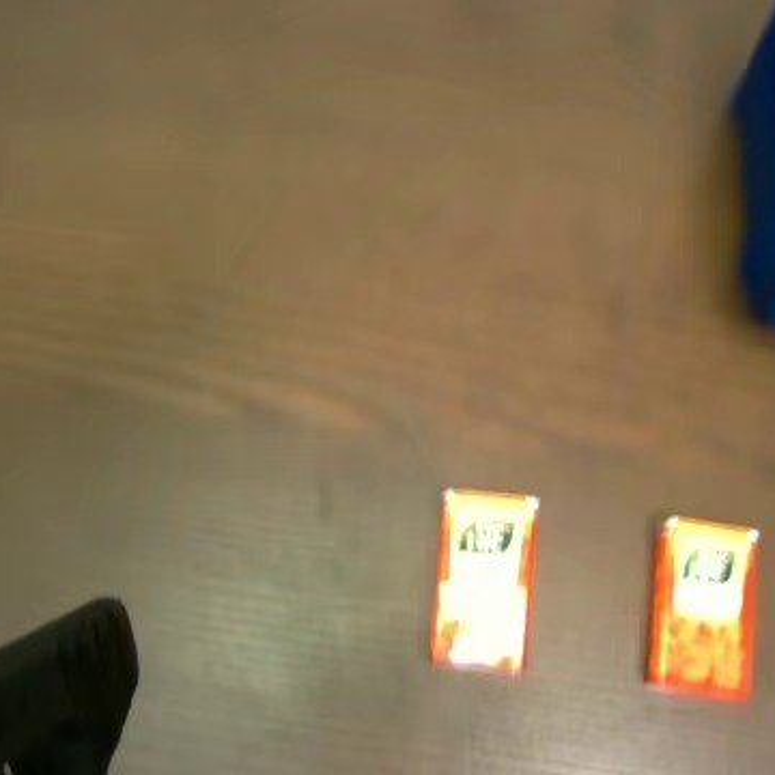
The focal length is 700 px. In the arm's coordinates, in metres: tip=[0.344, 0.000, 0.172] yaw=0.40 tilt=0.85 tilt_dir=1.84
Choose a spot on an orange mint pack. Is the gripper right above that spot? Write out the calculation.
Orange mint pack: pixel (709, 550)
Going straight down, the gripper lands at: (412, 652)
Error right in the image ≈ 0.112 m
Error up in the image ≈ 0.041 m
Image right, in the arm's axes = (cos(yaw), sin(yaw)) = (cos(0.40), sin(0.40)) = (0.921, 0.389)
Image up, in the arm's axes = (-sin(yaw), cos(yaw)) = (-0.389, 0.921)
Move = error right × image right + error up × image up = 0.112 × (0.921, 0.389) + 0.041 × (-0.389, 0.921) = (0.087, 0.081) m
Target = tip + move = (0.344, 0.000) + (0.087, 0.081) = (0.431, 0.081) m
Length of the move = √(0.087² + 0.081²) = 0.119 m
Lined up (within 0.02 m)? 0.119 ≥ 0.02, so no
